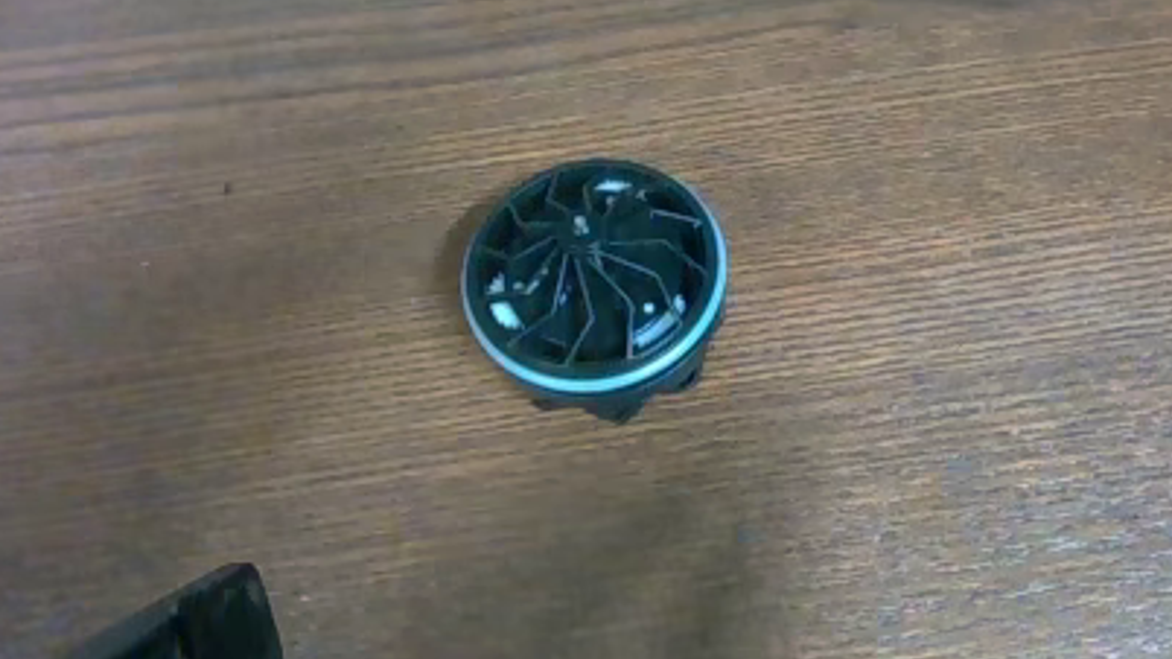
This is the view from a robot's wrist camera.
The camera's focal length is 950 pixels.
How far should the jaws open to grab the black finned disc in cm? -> That'd be about 5.2 cm.
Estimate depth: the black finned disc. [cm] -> About 18.4 cm from the camera.
